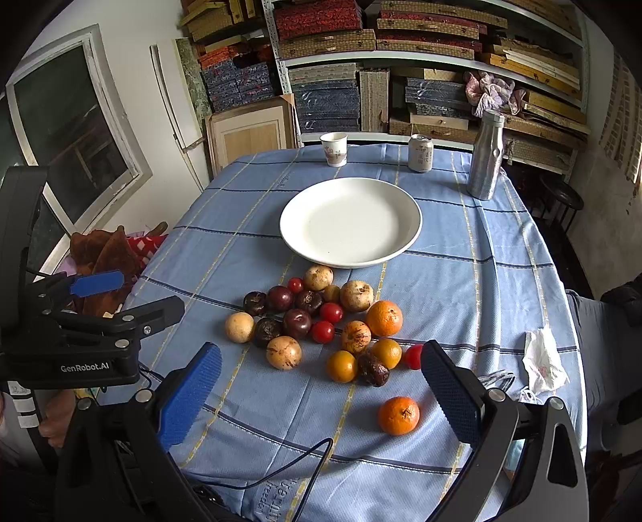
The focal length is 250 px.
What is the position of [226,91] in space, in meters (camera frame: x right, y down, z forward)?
(-0.658, -1.245, 1.253)

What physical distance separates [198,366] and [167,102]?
1.71 metres

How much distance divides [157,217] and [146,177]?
267mm

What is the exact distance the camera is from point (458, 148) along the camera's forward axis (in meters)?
1.17

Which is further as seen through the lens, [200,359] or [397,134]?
[397,134]

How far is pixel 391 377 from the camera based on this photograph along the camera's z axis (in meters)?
0.28

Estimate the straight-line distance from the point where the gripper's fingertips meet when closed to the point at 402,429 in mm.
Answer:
170

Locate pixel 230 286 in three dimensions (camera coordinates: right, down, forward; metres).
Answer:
(-0.160, 0.022, 0.410)

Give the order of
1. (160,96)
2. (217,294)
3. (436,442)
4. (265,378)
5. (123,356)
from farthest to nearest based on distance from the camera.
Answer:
(160,96), (217,294), (265,378), (436,442), (123,356)

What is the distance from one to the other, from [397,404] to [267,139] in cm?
152.5

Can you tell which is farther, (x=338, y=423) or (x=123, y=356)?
(x=338, y=423)

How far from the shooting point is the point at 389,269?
384 mm

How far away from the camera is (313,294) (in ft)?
1.16

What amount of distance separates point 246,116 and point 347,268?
4.661ft

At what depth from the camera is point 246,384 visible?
0.971 ft

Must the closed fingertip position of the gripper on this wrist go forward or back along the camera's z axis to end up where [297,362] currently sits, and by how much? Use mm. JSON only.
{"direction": "forward", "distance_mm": 163}

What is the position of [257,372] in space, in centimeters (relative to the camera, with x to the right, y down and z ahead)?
(-8.8, 13.3, 30.6)

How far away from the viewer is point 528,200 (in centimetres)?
121.0

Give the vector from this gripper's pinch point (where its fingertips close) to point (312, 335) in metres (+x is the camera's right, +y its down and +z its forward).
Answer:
(-0.015, 0.043, 0.186)

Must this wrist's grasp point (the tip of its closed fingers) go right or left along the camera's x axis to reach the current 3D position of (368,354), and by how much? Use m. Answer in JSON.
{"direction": "right", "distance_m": 0.051}

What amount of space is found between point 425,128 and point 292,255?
1.25 meters

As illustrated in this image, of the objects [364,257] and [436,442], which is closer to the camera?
[436,442]

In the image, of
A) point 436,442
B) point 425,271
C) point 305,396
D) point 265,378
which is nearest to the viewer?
point 436,442

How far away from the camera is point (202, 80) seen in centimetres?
117.7

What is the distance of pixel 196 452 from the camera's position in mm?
230

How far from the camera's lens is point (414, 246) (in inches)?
16.07

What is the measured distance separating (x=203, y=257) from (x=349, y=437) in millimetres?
425
